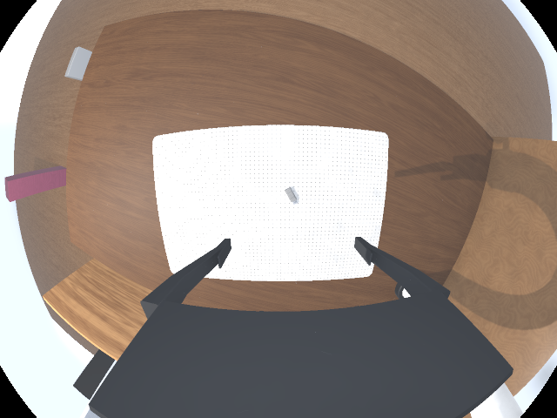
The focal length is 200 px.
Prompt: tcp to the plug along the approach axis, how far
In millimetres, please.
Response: 223 millimetres

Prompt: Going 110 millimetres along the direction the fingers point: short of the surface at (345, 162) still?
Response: Yes

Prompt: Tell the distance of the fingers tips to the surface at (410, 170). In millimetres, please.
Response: 365 millimetres

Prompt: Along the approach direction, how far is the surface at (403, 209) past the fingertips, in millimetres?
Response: 234 millimetres

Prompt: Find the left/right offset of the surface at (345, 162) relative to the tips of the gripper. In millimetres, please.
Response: Right 114 millimetres

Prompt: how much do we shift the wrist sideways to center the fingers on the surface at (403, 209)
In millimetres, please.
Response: Right 268 millimetres

